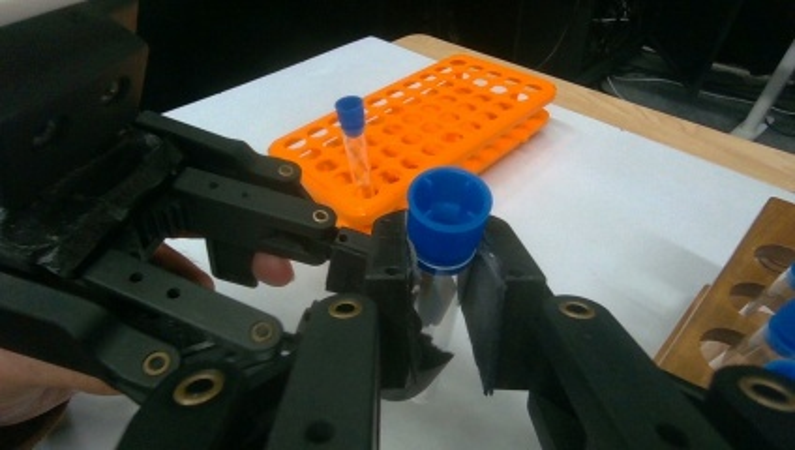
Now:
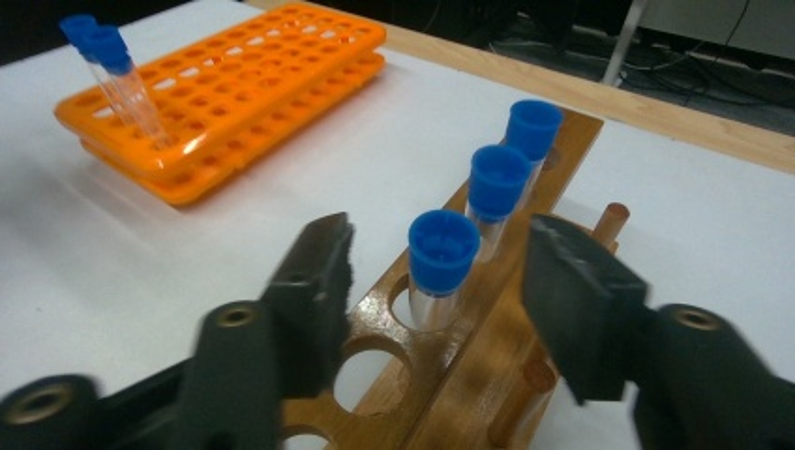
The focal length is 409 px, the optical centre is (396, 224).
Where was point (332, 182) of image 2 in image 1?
hidden
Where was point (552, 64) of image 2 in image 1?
[679, 104]
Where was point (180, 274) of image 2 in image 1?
hidden
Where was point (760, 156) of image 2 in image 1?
out of view
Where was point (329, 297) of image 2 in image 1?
on the gripper
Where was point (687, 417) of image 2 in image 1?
on the gripper
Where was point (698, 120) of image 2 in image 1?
out of view
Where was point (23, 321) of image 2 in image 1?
hidden
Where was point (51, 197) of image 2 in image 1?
hidden
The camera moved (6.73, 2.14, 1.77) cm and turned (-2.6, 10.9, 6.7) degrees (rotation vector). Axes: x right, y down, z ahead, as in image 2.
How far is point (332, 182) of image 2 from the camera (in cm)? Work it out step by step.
Match in image 1: hidden, so can't triangulate
Depth ≈ 29.7 cm
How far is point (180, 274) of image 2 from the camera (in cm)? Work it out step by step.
Match in image 1: hidden, so can't triangulate
Depth ≈ 24.2 cm
